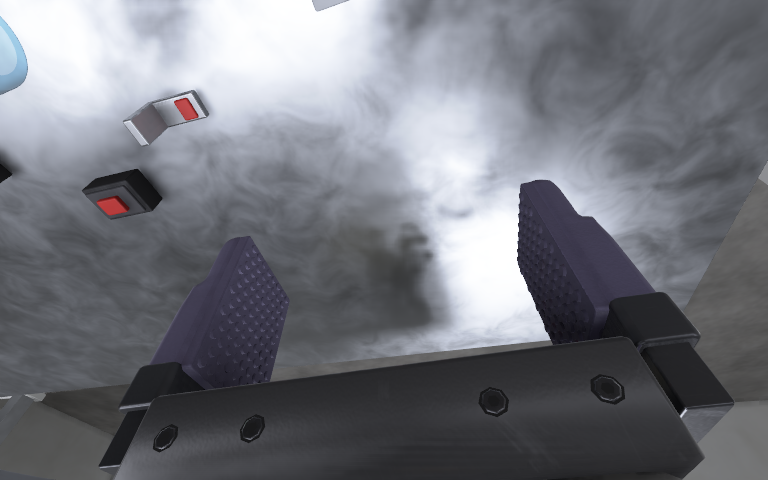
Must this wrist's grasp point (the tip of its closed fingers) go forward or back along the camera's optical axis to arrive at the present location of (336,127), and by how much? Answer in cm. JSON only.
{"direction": "forward", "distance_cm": 22.2}

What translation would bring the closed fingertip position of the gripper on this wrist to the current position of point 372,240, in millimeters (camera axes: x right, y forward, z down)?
(-17, 328, -3)

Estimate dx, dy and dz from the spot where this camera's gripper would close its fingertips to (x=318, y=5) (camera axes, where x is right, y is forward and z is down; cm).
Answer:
(-5.3, 13.9, -18.7)

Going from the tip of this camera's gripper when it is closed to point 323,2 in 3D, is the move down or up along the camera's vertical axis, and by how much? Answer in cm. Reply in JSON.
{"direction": "up", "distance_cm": 18.8}

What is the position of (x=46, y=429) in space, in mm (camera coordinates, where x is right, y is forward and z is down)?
(-2849, 2921, 1600)

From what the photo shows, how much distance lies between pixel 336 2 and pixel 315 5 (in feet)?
0.055

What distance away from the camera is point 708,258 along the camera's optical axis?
0.467 m

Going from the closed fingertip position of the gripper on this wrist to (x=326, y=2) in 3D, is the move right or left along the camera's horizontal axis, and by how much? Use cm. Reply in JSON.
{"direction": "left", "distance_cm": 4.7}

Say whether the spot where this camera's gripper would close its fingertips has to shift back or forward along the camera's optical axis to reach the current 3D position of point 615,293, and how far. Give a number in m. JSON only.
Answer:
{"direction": "back", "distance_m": 0.057}

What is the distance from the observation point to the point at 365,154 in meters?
0.373

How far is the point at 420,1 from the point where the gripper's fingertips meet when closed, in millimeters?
247

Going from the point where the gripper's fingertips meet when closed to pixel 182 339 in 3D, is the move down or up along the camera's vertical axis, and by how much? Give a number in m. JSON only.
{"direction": "down", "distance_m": 0.023}

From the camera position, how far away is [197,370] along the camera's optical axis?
0.289 ft

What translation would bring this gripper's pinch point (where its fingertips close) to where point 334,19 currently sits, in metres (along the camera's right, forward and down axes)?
(-0.043, 0.157, -0.188)

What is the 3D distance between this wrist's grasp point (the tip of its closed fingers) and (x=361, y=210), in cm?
29.8

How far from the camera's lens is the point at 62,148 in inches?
14.85

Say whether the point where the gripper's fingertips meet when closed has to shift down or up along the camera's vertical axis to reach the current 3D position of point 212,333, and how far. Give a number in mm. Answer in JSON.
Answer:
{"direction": "down", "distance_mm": 22}

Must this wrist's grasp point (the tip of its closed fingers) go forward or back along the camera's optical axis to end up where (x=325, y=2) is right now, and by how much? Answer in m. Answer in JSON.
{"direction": "forward", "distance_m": 0.138}
